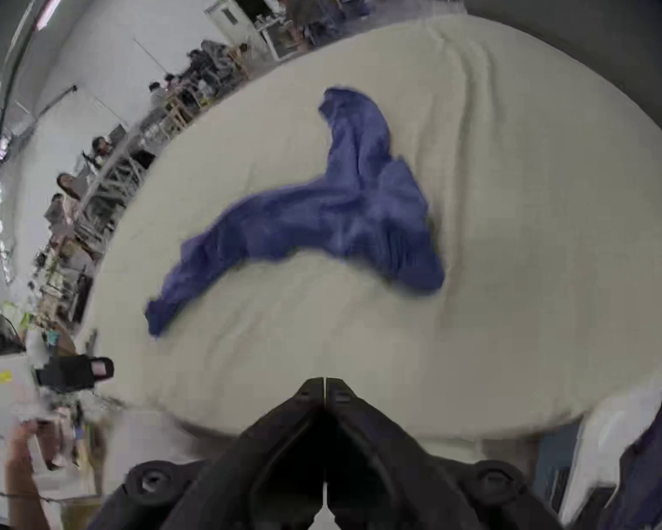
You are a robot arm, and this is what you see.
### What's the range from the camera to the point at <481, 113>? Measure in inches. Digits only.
12.2

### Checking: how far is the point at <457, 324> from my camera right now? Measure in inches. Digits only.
8.2

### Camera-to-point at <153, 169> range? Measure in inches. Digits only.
41.9

